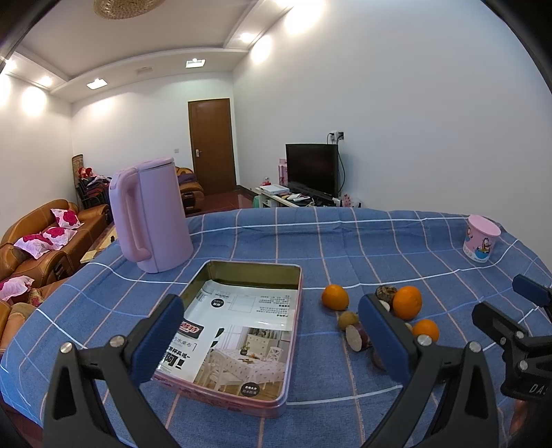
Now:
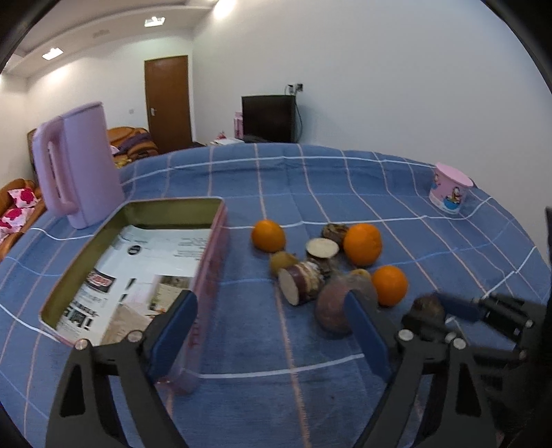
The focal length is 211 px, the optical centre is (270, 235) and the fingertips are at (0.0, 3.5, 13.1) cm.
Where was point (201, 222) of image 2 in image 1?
[278, 283]
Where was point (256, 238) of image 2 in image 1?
[326, 299]
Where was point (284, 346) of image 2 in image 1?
[349, 380]
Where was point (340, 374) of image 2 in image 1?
[388, 398]
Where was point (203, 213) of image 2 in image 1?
[281, 277]
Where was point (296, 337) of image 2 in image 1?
[358, 374]
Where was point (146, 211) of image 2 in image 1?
[225, 269]
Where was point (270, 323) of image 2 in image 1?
[339, 365]
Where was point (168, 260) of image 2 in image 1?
[252, 314]
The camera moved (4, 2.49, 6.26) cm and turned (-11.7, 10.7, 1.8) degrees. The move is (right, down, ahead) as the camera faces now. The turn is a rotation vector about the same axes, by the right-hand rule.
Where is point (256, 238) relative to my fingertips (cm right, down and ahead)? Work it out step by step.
In image 1: (326, 299)
Lens distortion: too large to triangulate
Depth: about 22.5 cm
Right of the camera = (x - centre x) * depth / focal length = (256 - 270) * 22.5 / 211 = -1.5 cm
Down from the camera = (y - centre y) * depth / focal length = (238 - 235) * 22.5 / 211 = 0.3 cm
Offset = (right, down, depth) - fingertips = (-1.5, 0.3, 22.5) - (0.0, 3.5, 13.1) = (-1.5, -3.2, 9.4) cm
If I closed now, would that point be between the fingertips? no
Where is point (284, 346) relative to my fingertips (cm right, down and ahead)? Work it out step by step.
In image 1: (349, 380)
Lens distortion: too large to triangulate
Depth: about 14.4 cm
Right of the camera: about 1.1 cm
Down from the camera: about 8.4 cm
Offset = (right, down, depth) - fingertips = (1.1, 8.4, 14.4) - (0.0, 3.5, 13.1) = (1.1, 4.9, 1.3) cm
If I closed now, would that point be between the fingertips? no
